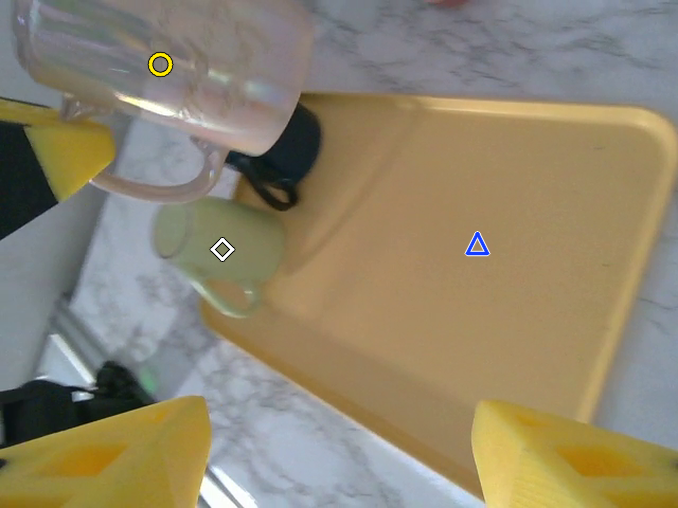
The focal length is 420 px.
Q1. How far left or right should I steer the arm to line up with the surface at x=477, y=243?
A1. About 10.0 cm right.

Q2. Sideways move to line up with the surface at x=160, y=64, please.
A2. Best guess: 8.2 cm left.

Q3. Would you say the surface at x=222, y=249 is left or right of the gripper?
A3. left

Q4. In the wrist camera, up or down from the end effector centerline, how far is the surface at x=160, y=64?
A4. 7.3 cm up in the wrist view.

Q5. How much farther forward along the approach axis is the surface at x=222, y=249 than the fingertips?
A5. Approx. 26.6 cm.

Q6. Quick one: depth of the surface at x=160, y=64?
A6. It's about 18.4 cm away.

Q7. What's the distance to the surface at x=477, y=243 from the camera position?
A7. I'd say 30.9 cm.

